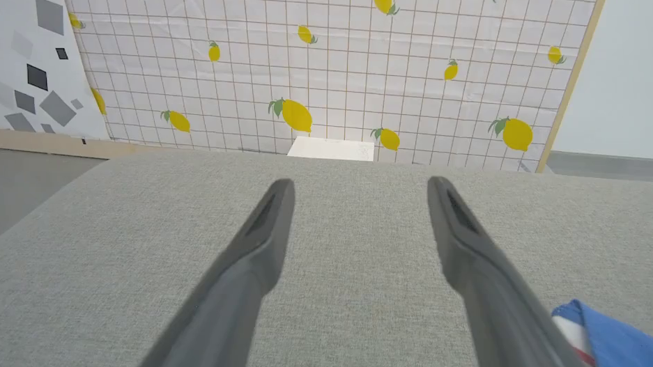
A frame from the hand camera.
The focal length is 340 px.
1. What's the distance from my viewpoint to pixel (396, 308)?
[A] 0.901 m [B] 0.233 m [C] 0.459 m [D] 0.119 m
[B]
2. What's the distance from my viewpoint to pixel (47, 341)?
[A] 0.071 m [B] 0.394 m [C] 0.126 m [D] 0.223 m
[D]
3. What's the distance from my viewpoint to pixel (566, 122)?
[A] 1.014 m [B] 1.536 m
[A]
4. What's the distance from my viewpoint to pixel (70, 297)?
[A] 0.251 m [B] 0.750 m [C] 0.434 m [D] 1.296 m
[A]
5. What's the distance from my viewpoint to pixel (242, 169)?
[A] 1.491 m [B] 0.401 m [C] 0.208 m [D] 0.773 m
[B]
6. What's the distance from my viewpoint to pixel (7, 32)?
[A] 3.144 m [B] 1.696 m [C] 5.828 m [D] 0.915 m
[D]
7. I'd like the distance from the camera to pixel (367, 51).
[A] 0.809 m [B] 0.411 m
[A]
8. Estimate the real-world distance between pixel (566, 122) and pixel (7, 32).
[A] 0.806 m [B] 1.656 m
[B]
